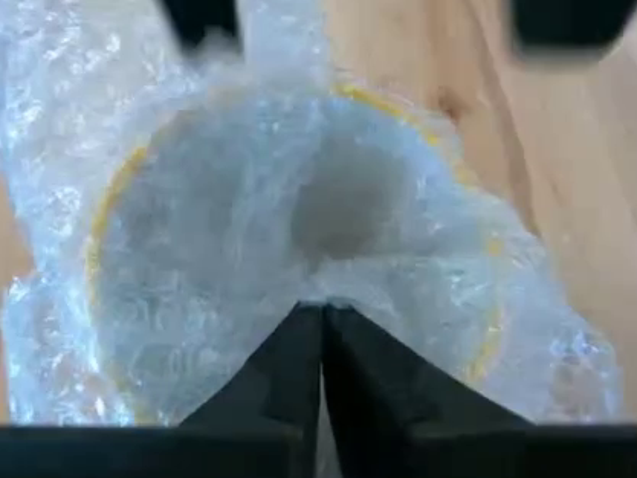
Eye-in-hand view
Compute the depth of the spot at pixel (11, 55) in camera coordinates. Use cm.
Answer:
around 21.2 cm
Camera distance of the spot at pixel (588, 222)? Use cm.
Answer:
around 22.3 cm
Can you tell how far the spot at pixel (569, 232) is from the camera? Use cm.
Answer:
around 22.0 cm
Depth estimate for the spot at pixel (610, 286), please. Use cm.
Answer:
around 21.4 cm
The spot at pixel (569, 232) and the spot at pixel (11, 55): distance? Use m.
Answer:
around 0.258 m
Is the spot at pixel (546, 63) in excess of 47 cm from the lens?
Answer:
no
